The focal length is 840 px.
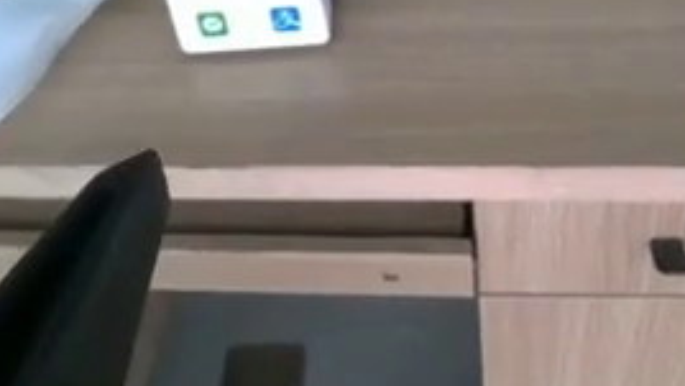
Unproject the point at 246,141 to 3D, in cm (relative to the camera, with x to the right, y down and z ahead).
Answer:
(-5.4, -2.9, 49.5)

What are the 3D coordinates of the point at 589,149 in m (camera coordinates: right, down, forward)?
(0.141, -0.025, 0.463)

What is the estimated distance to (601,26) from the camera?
1.723 feet

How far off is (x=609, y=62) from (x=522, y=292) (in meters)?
0.174

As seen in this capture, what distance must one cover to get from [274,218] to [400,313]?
0.649 metres

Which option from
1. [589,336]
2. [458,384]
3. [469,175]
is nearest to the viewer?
[469,175]

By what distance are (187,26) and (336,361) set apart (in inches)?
27.41

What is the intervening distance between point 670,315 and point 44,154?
0.437 m

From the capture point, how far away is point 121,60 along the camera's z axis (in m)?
0.555

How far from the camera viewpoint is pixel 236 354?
1.168m

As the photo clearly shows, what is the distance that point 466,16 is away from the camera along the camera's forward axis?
54.4cm

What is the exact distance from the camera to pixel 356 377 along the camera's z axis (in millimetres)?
1121

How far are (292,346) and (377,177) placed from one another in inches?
28.67

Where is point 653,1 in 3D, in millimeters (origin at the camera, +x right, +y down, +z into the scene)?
(205, -127, 535)

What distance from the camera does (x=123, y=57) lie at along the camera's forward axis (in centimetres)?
55.7

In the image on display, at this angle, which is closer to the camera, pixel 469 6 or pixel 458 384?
pixel 469 6

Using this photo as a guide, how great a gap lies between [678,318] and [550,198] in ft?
0.660

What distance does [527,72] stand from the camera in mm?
507

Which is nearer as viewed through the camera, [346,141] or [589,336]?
[346,141]

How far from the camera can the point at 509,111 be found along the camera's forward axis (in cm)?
48.9

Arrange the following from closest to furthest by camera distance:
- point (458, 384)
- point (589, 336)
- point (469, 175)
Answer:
point (469, 175) < point (589, 336) < point (458, 384)

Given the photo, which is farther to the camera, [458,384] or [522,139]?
[458,384]

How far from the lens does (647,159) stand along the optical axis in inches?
17.88
